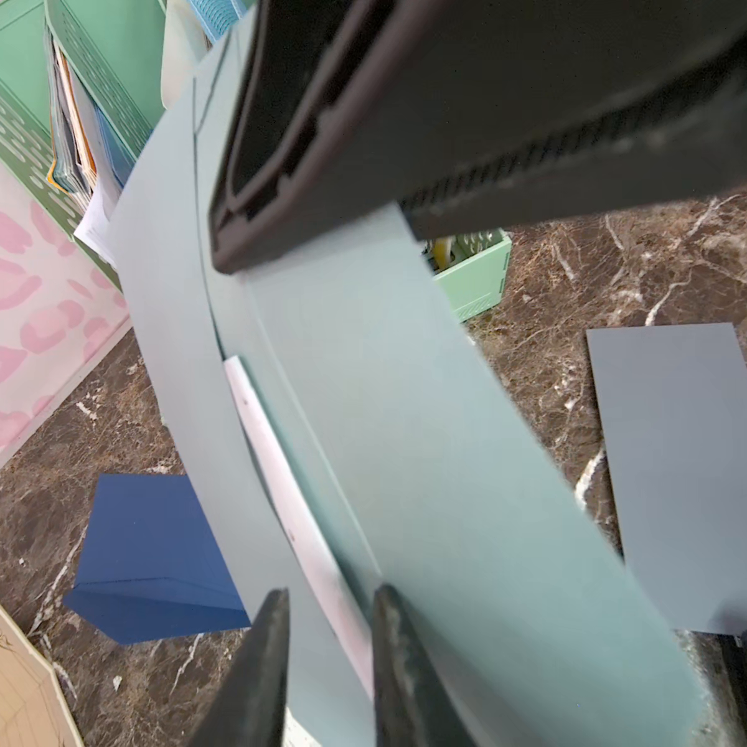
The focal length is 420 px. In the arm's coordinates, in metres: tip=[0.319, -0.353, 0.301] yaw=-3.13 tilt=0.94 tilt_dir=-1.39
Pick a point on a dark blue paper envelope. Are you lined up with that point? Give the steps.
Dark blue paper envelope: pixel (154, 587)
Going straight down, the gripper lands at: (406, 595)
Offset right in the picture ≈ -0.242 m
Offset up in the picture ≈ 0.006 m
Picture right, in the arm's axes = (cos(yaw), sin(yaw)) = (cos(-3.13), sin(-3.13)) = (-1.000, -0.012)
Picture up, in the arm's axes = (-sin(yaw), cos(yaw)) = (0.012, -1.000)
Move = offset right * picture right + offset up * picture up = -0.242 * (-1.000, -0.012) + 0.006 * (0.012, -1.000) = (0.242, -0.003) m
New position = tip + move = (0.319, -0.353) + (0.242, -0.003) = (0.561, -0.356) m
Distance to move = sqrt(0.242^2 + (-0.003)^2) = 0.242 m
Lined up (within 0.02 m)? 0.242 >= 0.02, so no
